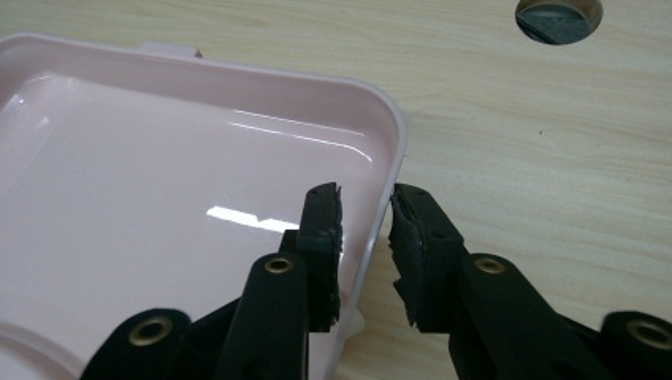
Weighing the surface at (591, 67) against the surface at (292, 35) for camera distance, the nearer is the surface at (591, 67).
Of the surface at (371, 34) and the surface at (349, 127), the one farther from the camera is the surface at (371, 34).
The distance between the lens and the surface at (173, 273) is 165 mm.
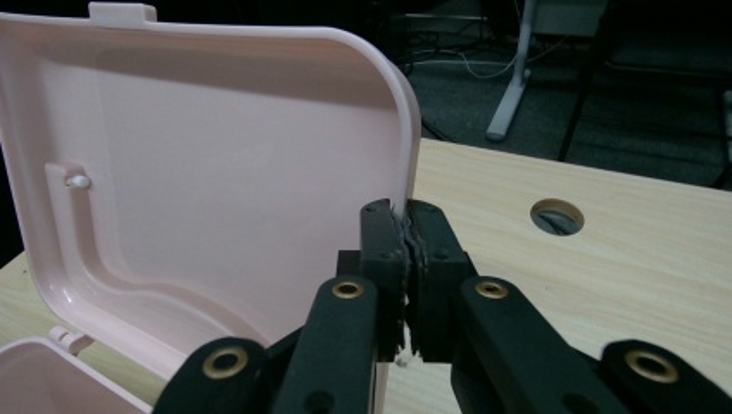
Weighing the surface at (446, 366) against the surface at (221, 118) for camera distance, the nearer is the surface at (221, 118).
Of the surface at (283, 206) and the surface at (596, 85), the one farther from the camera is the surface at (596, 85).
The distance between the lens and the surface at (480, 33) is 2010 mm.
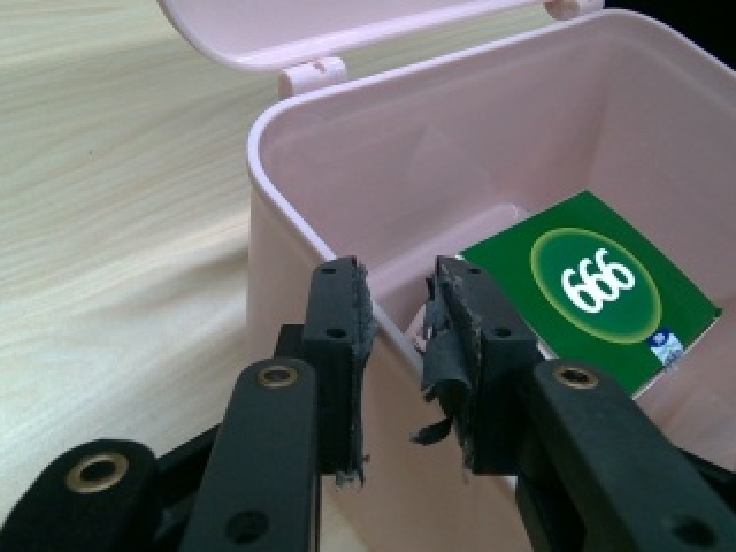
Weighing the surface at (148, 401) against the surface at (104, 136) for camera distance, the nearer is the surface at (148, 401).
Of the surface at (601, 113) and the surface at (380, 336), the one farther from the camera is the surface at (601, 113).
The distance between the lens and the surface at (88, 484) is 56 mm.
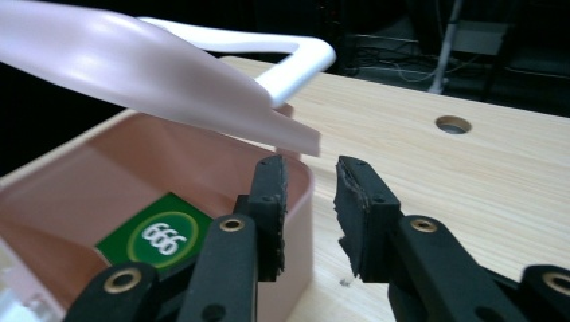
Weighing the surface at (320, 291) against the surface at (367, 54) for camera distance, the nearer is the surface at (320, 291).
Of the surface at (452, 200) and the surface at (370, 120), the one farther from the camera is the surface at (370, 120).
The distance between the lens and the surface at (403, 262) is 64 mm.
